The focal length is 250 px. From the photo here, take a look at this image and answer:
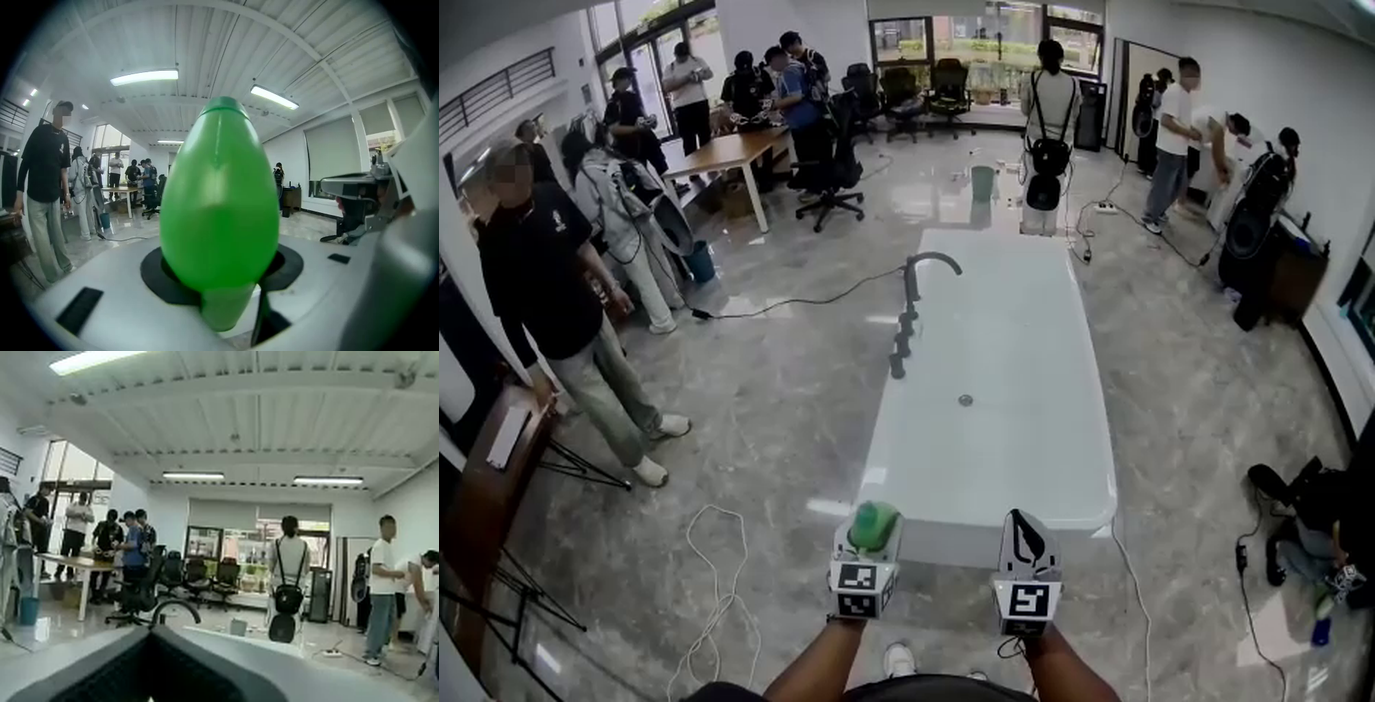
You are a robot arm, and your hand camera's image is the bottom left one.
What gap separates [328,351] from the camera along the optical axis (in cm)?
201.4

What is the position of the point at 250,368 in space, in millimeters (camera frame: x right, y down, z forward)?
(389, -1595, 2305)

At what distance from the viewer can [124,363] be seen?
216.6cm

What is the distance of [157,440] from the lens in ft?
13.077

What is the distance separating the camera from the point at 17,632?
1.880 meters

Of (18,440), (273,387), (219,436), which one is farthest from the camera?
(18,440)

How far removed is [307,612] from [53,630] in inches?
192.98

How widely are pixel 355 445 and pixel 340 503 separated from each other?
1.916 meters

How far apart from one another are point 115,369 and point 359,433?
3.380 m

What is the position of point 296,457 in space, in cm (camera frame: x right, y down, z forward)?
(131.7, -112.4, 415.6)

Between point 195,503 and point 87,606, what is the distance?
3.177m

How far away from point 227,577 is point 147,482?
2795 mm

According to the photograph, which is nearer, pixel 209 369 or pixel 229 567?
pixel 209 369

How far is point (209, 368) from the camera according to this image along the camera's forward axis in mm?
2320

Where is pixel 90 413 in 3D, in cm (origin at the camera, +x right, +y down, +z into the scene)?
(-186.3, -171.2, 311.1)

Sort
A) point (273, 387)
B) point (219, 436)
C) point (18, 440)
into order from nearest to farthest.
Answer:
point (273, 387), point (219, 436), point (18, 440)

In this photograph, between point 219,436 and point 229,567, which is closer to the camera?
point 219,436

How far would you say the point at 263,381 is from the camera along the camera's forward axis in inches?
91.97

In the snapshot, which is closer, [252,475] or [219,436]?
[219,436]

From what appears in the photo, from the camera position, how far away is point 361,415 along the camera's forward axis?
2949 millimetres

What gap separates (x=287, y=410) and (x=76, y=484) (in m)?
4.747

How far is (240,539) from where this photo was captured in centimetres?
540.2

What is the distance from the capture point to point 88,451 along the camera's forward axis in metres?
3.885
